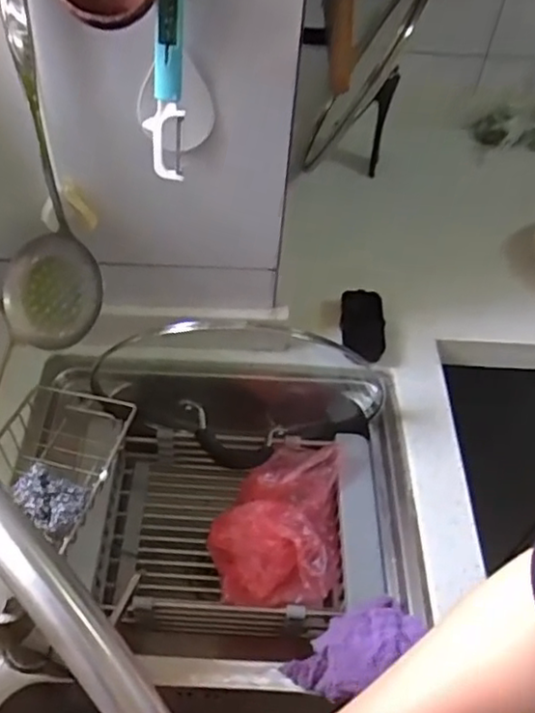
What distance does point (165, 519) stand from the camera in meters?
0.756

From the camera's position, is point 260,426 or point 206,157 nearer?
point 206,157

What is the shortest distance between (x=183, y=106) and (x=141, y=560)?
0.471 metres

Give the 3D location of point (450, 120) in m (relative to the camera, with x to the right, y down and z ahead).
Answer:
(0.309, -0.399, 1.175)

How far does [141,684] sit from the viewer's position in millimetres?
256

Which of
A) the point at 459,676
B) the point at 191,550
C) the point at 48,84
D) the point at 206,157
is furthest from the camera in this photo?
the point at 191,550

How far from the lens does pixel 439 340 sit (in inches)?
33.46

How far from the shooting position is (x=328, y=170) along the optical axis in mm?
1052

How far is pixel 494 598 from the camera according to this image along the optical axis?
0.365 metres

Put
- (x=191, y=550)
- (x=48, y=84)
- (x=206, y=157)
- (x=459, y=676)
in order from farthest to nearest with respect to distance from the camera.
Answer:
1. (x=191, y=550)
2. (x=206, y=157)
3. (x=48, y=84)
4. (x=459, y=676)

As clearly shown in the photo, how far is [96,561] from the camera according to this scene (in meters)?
0.676

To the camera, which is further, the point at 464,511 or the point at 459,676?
the point at 464,511

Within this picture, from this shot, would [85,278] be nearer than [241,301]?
Yes

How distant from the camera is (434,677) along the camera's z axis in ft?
1.207

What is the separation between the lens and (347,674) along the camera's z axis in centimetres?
54.4

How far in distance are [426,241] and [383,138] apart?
0.585 ft

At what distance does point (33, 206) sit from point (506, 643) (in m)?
0.586

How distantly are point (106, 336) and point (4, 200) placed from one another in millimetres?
191

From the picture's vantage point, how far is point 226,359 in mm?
794

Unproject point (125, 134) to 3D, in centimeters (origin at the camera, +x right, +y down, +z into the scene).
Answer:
(-13.9, -21.1, 63.8)

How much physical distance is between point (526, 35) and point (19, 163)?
34.98 inches

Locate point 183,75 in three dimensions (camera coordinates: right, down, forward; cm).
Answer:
(-6.9, -22.3, 54.0)

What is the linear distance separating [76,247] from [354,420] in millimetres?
368
